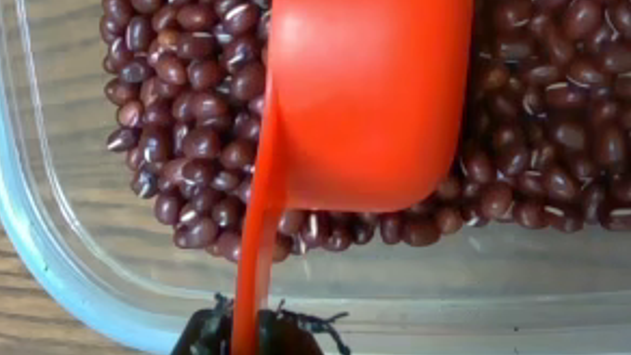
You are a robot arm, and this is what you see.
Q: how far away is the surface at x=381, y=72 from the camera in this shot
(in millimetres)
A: Approximately 101 millimetres.
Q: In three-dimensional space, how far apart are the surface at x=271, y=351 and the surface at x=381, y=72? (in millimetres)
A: It comes to 42 millimetres.
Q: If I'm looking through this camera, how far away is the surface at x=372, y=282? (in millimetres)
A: Around 193 millimetres.
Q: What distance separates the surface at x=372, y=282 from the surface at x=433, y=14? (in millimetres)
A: Looks like 104 millimetres.
